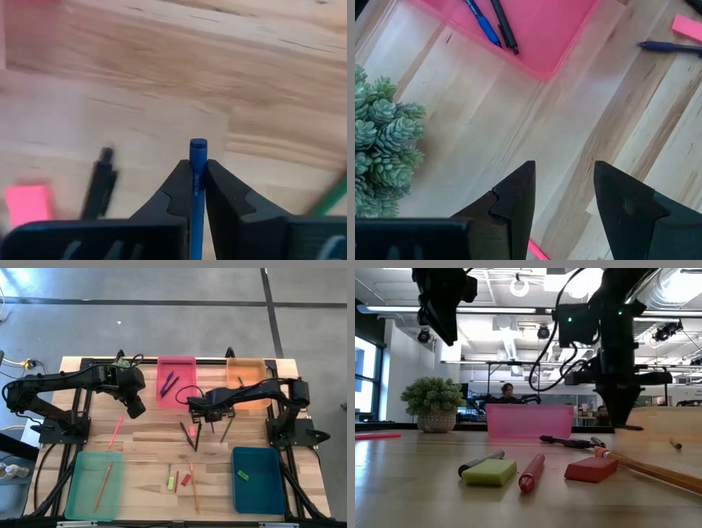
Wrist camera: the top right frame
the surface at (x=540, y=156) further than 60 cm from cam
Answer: Nope
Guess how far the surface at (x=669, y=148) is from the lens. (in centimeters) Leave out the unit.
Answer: 28.3
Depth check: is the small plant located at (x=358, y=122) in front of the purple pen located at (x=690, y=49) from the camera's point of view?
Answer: Yep
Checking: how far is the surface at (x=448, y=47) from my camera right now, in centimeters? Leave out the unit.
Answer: 30.0
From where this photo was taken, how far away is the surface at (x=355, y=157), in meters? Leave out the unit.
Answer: 0.186
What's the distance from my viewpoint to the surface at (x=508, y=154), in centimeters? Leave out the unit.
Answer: 29.2
